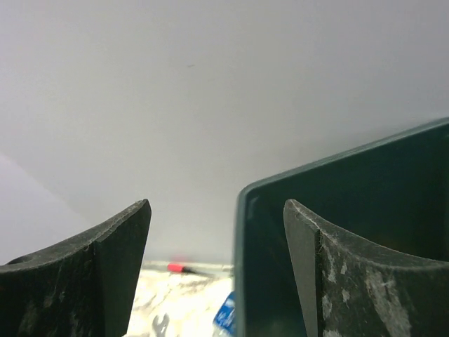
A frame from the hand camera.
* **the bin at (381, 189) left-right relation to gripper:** Right.
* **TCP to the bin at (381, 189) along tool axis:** 12.5 cm.
